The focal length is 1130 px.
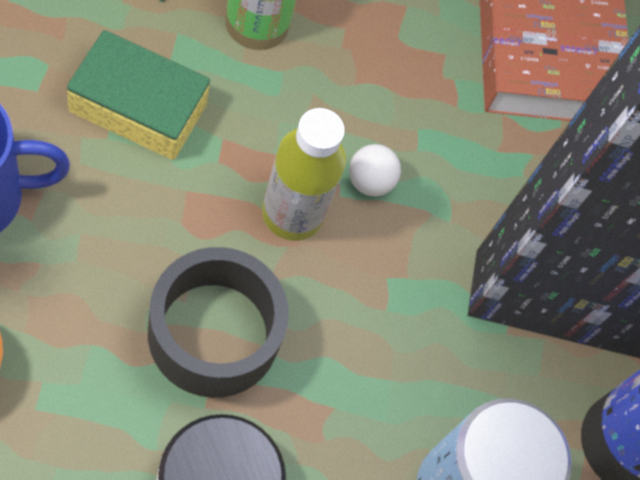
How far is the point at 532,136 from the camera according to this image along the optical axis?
3.060 ft

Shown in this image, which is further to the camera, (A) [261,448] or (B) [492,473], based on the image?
(A) [261,448]

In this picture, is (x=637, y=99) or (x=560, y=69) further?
(x=560, y=69)

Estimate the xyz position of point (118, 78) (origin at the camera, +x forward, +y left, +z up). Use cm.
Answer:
(84.7, 15.2, 12.2)

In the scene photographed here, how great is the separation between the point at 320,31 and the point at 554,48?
0.635ft

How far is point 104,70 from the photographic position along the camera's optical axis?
0.848 m

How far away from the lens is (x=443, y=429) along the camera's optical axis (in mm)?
815

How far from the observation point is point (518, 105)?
92.8cm

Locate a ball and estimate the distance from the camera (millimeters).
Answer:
(374, 170), 851 millimeters

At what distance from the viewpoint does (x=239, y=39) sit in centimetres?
91.7

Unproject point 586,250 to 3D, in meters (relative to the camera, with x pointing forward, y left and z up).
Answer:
(0.727, -0.170, -0.006)

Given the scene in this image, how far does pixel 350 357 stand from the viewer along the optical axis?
82.5cm

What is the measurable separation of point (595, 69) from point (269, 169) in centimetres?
28.4

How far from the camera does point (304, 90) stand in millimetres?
914

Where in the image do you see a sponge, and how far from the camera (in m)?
[138,94], 0.844 m

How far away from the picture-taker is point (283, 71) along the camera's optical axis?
91.8 cm

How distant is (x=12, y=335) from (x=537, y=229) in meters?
0.369

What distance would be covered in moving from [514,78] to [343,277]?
0.722 ft
